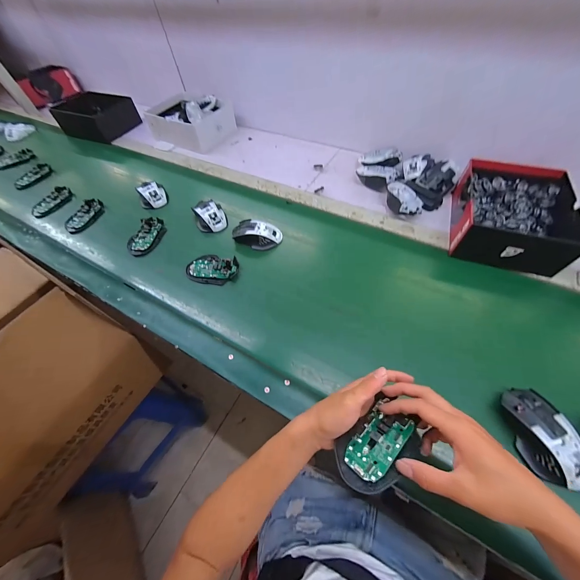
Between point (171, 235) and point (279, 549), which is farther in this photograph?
point (171, 235)

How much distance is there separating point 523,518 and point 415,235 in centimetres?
48.5

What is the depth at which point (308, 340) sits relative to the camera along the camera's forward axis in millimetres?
623

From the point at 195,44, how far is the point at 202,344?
0.952m

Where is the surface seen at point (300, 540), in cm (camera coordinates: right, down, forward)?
(1.7, 41.2, 40.8)

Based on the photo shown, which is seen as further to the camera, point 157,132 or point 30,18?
point 30,18

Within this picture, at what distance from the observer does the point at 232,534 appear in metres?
0.289

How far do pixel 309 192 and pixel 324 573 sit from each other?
2.451 feet

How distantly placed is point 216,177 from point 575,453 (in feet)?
2.934

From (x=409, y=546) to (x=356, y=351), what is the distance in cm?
34.3

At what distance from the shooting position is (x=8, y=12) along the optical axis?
106.9cm

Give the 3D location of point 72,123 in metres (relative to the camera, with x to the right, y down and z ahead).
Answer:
(-0.780, -0.598, 0.889)

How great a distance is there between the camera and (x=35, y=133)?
98.2 centimetres

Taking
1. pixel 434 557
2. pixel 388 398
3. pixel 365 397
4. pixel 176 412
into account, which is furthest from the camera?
pixel 176 412

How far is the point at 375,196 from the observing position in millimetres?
636

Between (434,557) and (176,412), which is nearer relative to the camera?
(434,557)

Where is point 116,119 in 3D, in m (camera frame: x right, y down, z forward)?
(-0.639, -0.627, 0.910)

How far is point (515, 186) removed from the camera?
0.548 m

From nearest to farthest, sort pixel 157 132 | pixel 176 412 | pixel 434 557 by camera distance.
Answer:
pixel 434 557 → pixel 157 132 → pixel 176 412

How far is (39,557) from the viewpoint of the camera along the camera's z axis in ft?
2.175

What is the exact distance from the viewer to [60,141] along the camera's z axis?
3.056 ft

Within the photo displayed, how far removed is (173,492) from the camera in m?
0.913

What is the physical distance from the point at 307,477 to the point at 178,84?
1282 mm
